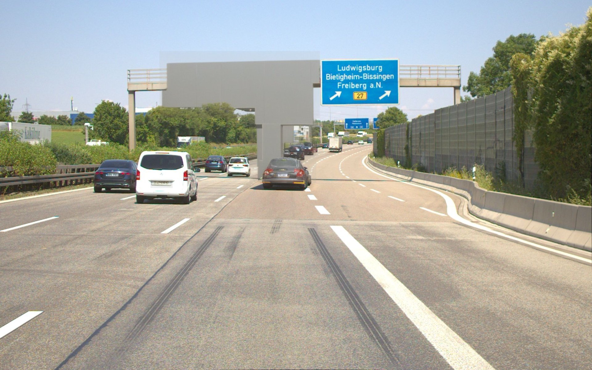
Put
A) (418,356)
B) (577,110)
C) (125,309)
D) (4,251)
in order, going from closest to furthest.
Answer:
(418,356) < (125,309) < (4,251) < (577,110)

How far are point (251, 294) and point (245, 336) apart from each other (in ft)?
9.93

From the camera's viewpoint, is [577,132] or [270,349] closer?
[270,349]

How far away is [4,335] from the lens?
923cm

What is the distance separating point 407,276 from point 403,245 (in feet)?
17.5

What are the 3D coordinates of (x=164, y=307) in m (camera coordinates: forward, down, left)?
(11.07, 1.32, 1.35)

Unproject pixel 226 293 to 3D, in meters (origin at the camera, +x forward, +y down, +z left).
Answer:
(12.49, 1.32, 0.80)

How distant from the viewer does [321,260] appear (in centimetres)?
1699

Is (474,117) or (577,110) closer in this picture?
(577,110)

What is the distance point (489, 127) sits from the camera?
6402 centimetres

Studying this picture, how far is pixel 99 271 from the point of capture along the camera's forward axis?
48.3ft

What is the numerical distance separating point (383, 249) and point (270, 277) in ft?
18.0

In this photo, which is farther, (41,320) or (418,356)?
(41,320)

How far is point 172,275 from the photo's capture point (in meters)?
14.4

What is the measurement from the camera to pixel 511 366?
8149 mm

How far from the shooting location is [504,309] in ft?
37.7

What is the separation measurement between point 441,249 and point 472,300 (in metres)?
7.26

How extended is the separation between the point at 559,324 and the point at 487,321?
700 mm

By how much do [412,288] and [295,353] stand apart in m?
4.94

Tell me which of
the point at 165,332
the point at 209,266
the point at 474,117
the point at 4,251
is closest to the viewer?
the point at 165,332

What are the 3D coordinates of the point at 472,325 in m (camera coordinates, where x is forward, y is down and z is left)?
(10.24, 1.39, -1.73)

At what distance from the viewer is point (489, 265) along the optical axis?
652 inches

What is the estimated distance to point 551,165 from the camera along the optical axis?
30233 millimetres
